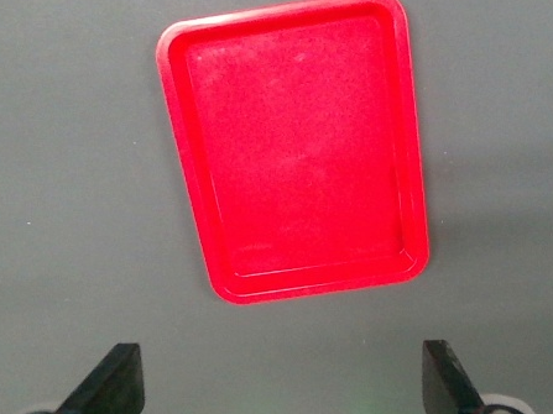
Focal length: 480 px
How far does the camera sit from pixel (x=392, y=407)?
667 millimetres.
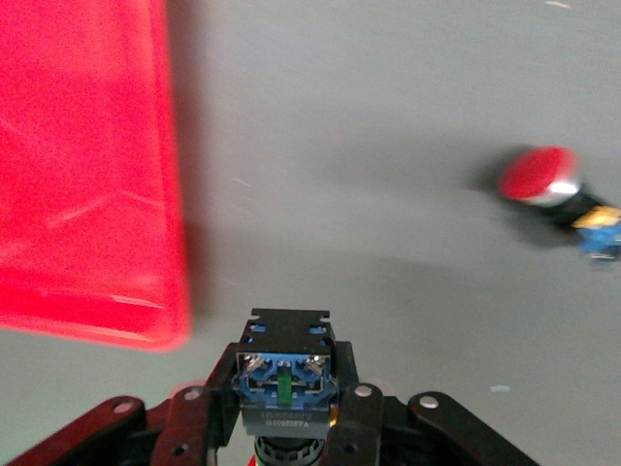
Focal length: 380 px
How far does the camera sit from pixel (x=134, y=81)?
237 millimetres.
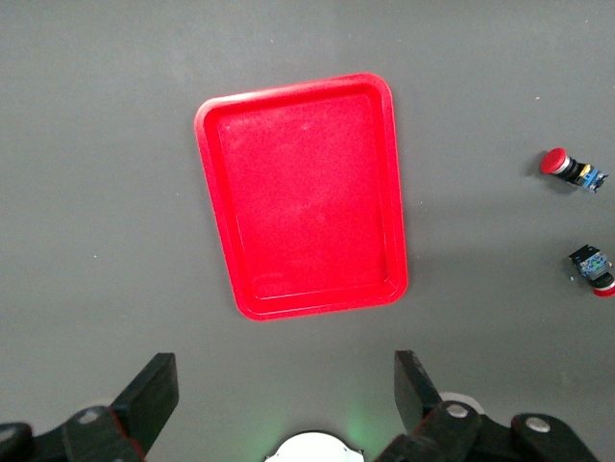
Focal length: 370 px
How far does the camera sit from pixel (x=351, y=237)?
570 millimetres.
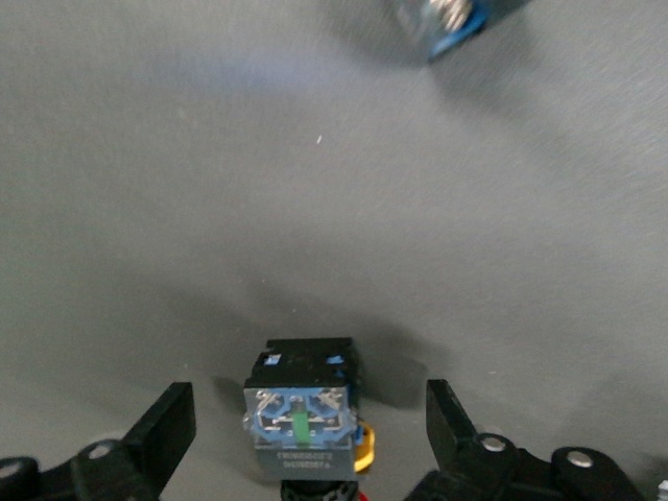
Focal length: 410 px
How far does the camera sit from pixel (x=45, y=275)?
154 millimetres.
